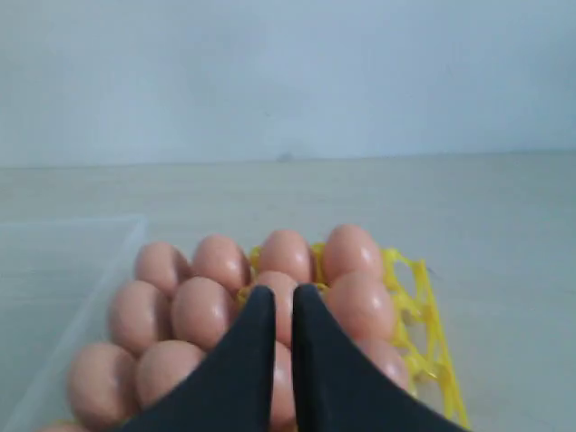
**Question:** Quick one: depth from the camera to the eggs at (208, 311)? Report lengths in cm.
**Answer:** 28.7

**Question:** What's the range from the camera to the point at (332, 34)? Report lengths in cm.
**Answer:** 48.4

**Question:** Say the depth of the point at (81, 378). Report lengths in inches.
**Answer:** 10.1

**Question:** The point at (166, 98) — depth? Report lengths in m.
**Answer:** 0.592

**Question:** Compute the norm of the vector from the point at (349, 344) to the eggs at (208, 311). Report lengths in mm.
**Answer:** 212

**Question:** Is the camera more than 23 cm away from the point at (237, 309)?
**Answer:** Yes

